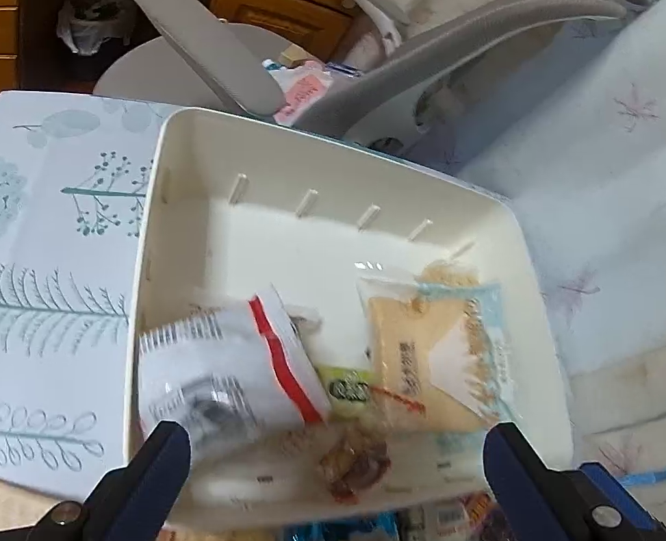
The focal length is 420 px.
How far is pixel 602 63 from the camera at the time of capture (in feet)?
1.231

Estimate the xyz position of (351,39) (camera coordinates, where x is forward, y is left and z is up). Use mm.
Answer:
(947, -46, 584)

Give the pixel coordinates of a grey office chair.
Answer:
[404,49]

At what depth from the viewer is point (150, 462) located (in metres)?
0.084

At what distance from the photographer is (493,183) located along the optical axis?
1.873 feet

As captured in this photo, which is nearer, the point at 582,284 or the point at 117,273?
the point at 117,273

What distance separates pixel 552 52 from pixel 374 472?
55.5cm

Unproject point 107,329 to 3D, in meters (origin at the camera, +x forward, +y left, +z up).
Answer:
(0.250, 0.151, -0.036)

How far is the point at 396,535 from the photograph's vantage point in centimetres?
25.3

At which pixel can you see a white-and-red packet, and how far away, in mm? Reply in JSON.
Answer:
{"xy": [233, 371], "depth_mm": 170}

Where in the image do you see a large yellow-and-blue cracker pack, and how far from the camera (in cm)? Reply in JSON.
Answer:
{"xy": [430, 351], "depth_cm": 30.3}

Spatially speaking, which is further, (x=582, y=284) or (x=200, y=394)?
(x=582, y=284)

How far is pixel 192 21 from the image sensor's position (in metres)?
0.372

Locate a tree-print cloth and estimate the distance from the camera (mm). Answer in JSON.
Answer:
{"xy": [13, 277], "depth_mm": 231}

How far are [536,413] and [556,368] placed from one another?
43mm

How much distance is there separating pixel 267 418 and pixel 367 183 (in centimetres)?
22.0

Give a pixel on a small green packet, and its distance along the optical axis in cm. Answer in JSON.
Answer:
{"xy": [352, 388], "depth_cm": 29.6}

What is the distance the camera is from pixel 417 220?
1.289ft

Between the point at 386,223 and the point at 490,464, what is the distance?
12.07 inches

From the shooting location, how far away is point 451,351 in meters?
0.307

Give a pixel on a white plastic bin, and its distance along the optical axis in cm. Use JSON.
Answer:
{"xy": [327, 158], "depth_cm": 31.0}

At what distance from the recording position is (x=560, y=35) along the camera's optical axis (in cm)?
45.5

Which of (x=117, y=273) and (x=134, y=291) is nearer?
(x=134, y=291)
